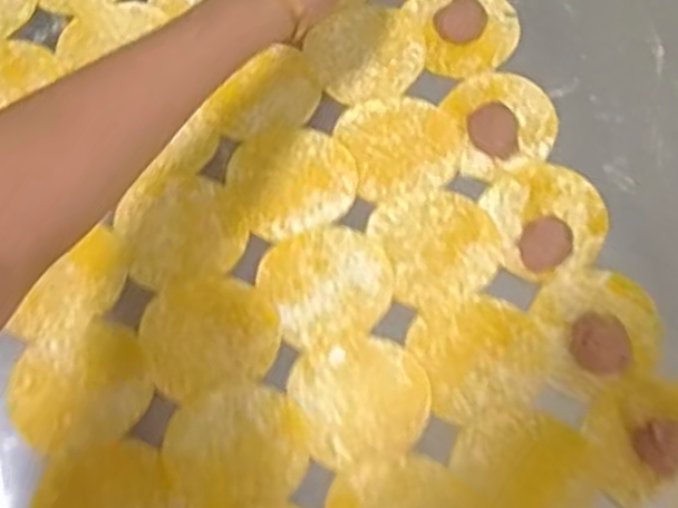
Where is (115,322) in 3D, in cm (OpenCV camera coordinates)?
(-14.3, 4.2, 54.7)

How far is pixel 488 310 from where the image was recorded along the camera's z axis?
0.56 meters

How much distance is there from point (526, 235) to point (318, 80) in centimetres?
18.2

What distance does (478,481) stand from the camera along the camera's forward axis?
0.53 metres

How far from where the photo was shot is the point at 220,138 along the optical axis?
1.923 ft

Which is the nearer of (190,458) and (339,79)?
(190,458)

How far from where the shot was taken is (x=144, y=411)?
1.743 feet

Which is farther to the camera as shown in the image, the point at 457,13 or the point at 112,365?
the point at 457,13

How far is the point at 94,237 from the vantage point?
0.56m

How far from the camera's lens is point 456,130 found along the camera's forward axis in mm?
600

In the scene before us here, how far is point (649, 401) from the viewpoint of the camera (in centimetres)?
54.8

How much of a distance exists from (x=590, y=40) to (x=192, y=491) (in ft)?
1.37

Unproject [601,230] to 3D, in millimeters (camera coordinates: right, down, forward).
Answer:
(176, -18, 582)

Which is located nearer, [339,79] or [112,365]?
[112,365]

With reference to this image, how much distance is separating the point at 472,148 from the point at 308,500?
0.840 ft

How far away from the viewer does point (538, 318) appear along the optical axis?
1.842ft

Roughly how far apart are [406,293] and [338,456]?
11.1 centimetres

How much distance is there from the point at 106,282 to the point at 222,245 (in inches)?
3.09

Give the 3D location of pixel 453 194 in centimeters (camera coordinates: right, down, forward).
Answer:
(7.7, -4.2, 58.5)

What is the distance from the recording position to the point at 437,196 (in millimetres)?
584

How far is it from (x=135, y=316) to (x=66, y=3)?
24.4cm
